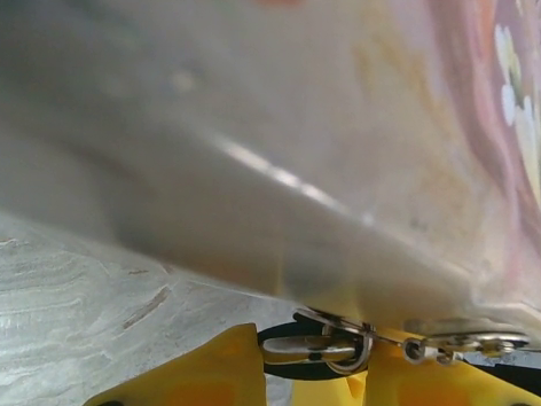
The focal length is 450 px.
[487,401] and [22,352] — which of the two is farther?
[22,352]

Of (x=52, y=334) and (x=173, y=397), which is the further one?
(x=52, y=334)

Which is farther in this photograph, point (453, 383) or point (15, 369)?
point (15, 369)

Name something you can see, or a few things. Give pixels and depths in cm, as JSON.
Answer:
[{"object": "silver shackle", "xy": [310, 344], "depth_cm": 8.5}]

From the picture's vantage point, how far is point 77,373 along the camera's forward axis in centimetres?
17.3

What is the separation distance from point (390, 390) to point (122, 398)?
0.039 metres

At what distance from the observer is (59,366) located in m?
0.166

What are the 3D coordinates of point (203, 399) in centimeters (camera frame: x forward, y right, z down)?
(6.8, -1.0, 2.9)

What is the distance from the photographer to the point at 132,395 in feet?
0.223

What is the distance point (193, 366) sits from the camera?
76mm

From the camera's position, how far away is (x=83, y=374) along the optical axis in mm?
175

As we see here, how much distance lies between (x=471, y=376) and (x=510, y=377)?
12.4cm

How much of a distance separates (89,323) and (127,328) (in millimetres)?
19

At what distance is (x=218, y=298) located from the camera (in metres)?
0.229

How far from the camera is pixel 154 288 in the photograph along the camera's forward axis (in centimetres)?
19.3

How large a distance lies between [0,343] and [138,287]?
0.050 m

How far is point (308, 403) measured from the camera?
13.4 centimetres

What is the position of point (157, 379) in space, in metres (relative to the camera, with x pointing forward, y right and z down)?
(0.072, -0.017, 0.027)
